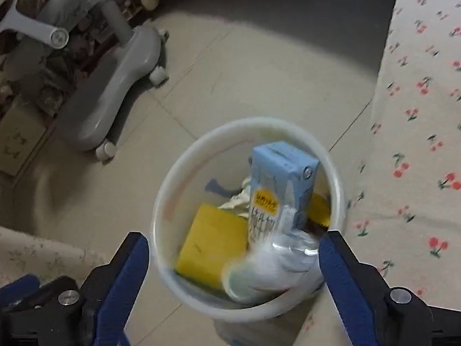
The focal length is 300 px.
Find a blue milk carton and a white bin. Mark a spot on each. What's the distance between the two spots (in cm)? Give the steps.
Blue milk carton: at (282, 171), depth ≈ 23.3 cm
White bin: at (220, 155), depth ≈ 32.6 cm
Offset in the image plane ≈ 5.4 cm
Depth offset = 32.6 − 23.3 = 9.3 cm
Distance = √(offset in the image plane² + depth offset²) = √(5.4² + 9.3²) = 10.8 cm
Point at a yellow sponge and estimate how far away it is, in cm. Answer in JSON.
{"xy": [214, 242], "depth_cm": 28.0}
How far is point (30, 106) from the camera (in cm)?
132.3
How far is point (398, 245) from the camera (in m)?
0.17
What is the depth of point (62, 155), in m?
1.19
